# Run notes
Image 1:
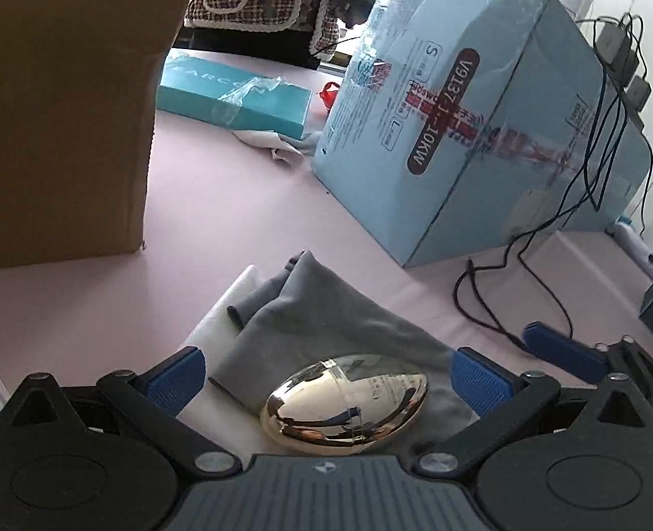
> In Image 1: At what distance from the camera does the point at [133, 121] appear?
17.9 cm.
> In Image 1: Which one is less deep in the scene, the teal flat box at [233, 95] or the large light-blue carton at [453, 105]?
The large light-blue carton.
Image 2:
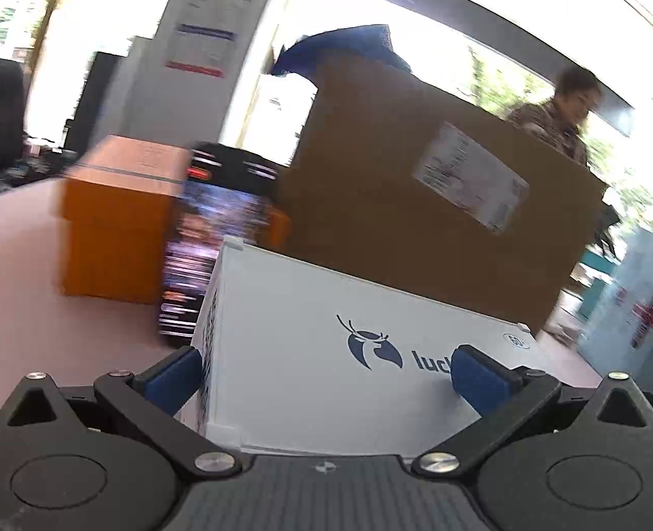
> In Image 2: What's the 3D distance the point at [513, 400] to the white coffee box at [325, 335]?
7.5 cm.
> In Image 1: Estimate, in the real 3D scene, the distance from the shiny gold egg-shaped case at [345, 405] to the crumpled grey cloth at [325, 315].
7.0 cm.
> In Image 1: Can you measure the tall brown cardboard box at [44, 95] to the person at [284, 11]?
81.6 cm.
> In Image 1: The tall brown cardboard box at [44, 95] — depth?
13.7 cm.
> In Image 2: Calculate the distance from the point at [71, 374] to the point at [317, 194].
31.0 cm.
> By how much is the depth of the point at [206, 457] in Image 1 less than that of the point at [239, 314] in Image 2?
7.0 cm.
